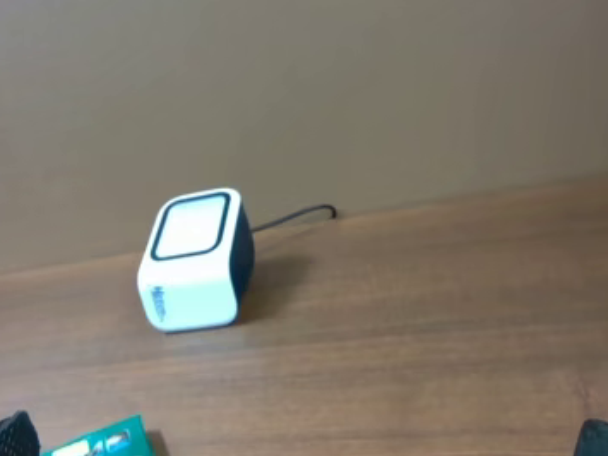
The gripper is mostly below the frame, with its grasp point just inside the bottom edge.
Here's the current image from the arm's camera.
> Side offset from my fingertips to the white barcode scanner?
9.6 centimetres left
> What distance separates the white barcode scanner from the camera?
48.7 centimetres
